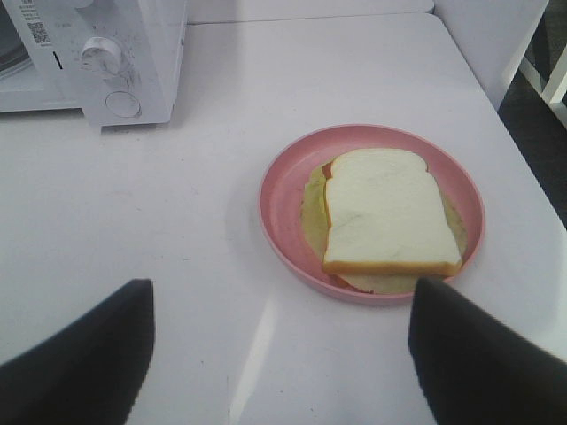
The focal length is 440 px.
- What three-part shift, in the hand's frame, reaches the white microwave at x=103, y=57?
- 16 cm to the left, 4 cm up, 35 cm forward
- If the hand keeps moving straight where it points, how far until the fingertips are level with the pink plate at x=286, y=177?
- roughly 34 cm
